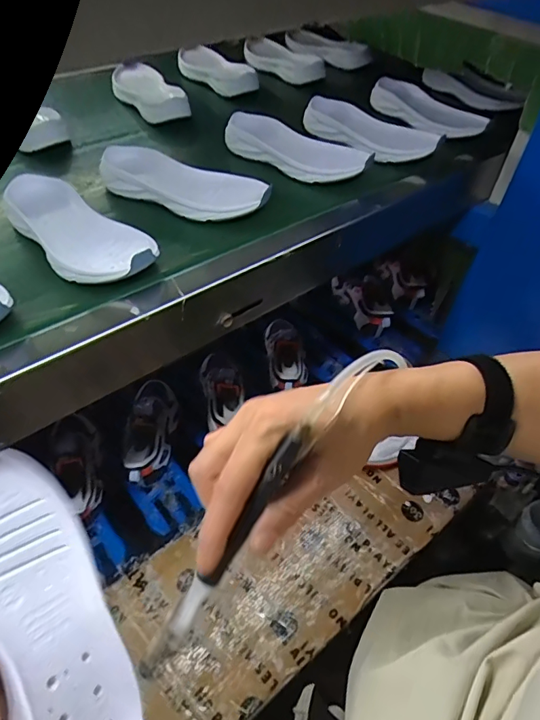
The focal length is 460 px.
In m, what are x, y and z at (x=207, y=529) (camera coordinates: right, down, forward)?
(-0.034, 0.093, 0.255)

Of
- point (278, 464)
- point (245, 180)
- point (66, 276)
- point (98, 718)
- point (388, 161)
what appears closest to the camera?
point (278, 464)

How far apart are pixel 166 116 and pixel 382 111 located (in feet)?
1.07

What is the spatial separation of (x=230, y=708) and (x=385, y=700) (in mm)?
350

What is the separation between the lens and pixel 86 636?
315 millimetres

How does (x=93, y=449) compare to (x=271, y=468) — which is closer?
(x=271, y=468)

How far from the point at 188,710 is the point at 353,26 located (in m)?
0.96

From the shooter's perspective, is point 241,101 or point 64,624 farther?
point 241,101

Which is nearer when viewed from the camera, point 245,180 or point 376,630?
point 376,630

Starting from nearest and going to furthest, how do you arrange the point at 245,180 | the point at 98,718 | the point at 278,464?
1. the point at 278,464
2. the point at 98,718
3. the point at 245,180

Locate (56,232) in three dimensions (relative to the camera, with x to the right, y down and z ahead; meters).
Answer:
(-0.217, -0.130, 0.472)

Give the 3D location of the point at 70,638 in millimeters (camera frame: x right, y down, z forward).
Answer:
(-133, 187, 310)

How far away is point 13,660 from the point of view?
27.3cm

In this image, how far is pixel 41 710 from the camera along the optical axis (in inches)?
10.98

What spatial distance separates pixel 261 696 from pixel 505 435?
1.475 feet

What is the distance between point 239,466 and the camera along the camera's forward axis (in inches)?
10.18

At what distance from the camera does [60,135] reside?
58.7 cm

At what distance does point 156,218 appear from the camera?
0.55 metres

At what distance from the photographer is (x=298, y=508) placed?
0.876 feet

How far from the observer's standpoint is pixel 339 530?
681 millimetres

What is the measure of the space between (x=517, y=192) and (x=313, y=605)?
0.65m

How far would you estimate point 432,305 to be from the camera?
0.93m

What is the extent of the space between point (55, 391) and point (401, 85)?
0.70m
